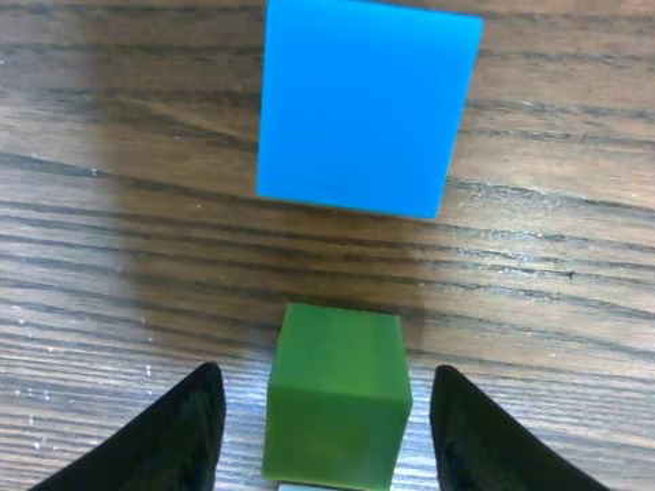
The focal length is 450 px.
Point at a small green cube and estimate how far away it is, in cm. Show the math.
Position in the image: (339, 393)
Edges: (268, 390), (411, 406)
Apparent size = sqrt((411 - 268)^2 + (406 - 390)^2) = 144 px
Physical size ≈ 2.5 cm
Depth = focal length * physical size / apparent size = 450 * 2.5 / 144 = 7.8 cm
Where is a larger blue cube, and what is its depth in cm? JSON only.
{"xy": [367, 104], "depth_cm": 6.0}
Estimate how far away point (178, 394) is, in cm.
7.5
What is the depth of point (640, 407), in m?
0.110
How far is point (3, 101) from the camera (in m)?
0.087
